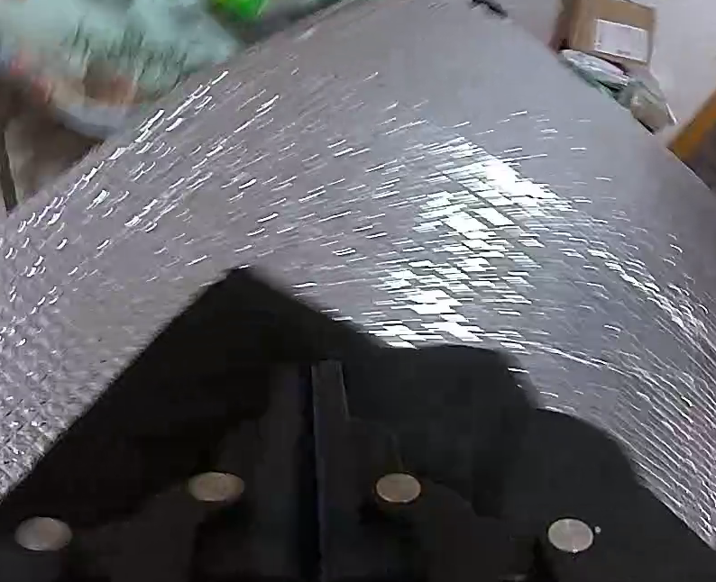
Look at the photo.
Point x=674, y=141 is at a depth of 49.8 inches.
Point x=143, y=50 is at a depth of 16.4 inches.
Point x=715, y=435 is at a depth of 9.9 inches.
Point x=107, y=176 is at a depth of 6.7 inches.
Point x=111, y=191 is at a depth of 6.6 inches.
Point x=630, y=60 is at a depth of 42.1 inches.
